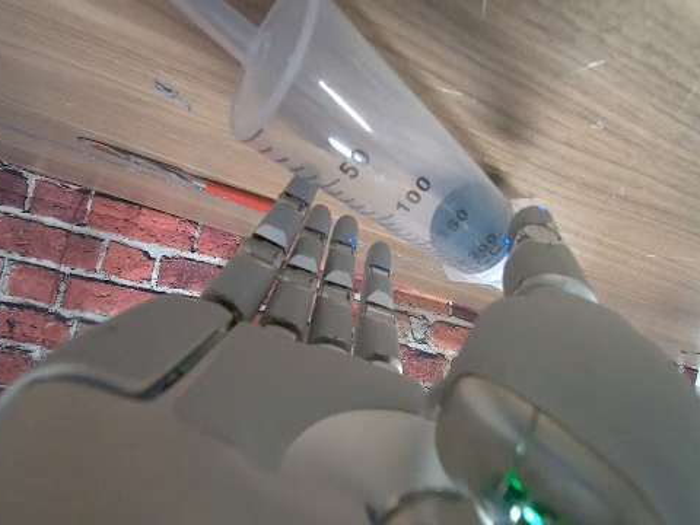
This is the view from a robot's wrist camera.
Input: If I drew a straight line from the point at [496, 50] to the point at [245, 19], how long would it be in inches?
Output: 3.4
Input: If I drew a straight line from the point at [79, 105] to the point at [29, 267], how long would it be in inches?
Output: 20.7
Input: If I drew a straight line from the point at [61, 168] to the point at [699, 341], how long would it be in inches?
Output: 37.6
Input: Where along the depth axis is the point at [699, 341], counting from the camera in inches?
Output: 17.7
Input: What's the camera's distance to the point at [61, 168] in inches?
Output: 19.4
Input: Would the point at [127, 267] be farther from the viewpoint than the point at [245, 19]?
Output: yep
